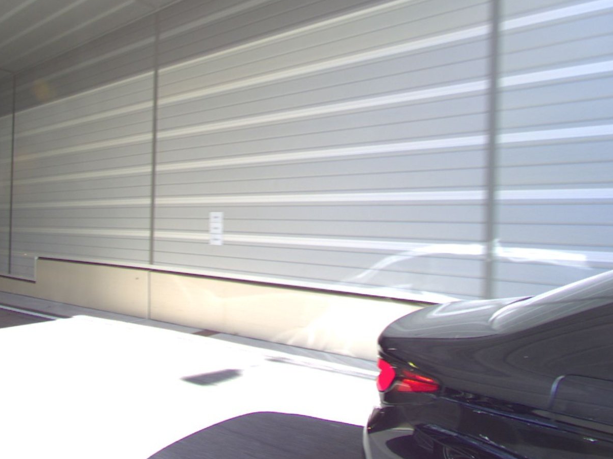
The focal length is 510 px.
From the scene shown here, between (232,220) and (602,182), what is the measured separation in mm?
4083

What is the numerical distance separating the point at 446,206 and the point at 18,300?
865cm

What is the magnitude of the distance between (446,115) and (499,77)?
0.54 meters

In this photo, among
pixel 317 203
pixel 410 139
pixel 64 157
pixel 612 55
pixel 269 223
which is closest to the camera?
pixel 612 55

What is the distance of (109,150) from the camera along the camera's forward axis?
845cm

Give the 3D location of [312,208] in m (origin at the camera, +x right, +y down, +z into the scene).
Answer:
(0.05, -0.24, 6.04)

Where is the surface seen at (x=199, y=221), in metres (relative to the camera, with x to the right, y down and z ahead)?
(-1.54, -0.11, 7.15)

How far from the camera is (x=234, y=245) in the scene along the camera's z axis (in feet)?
22.1

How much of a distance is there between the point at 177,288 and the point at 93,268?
223cm

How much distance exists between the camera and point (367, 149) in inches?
222

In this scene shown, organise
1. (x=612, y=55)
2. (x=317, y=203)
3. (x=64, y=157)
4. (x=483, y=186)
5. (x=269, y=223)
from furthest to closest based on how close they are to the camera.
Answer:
(x=64, y=157) → (x=269, y=223) → (x=317, y=203) → (x=483, y=186) → (x=612, y=55)

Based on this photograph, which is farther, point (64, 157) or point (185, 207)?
point (64, 157)

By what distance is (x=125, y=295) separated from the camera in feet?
26.5

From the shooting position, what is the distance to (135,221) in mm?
7980

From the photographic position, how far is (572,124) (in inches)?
180

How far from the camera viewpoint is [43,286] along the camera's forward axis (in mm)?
9641

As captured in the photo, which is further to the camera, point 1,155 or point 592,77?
point 1,155

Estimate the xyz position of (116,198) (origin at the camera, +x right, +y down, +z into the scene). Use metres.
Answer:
(-3.22, -0.51, 8.29)

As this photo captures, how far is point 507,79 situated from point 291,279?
3.06 meters

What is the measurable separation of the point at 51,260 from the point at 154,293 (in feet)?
11.0

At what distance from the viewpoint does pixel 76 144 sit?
8998 mm

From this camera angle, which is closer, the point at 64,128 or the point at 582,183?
the point at 582,183

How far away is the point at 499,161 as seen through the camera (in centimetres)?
489
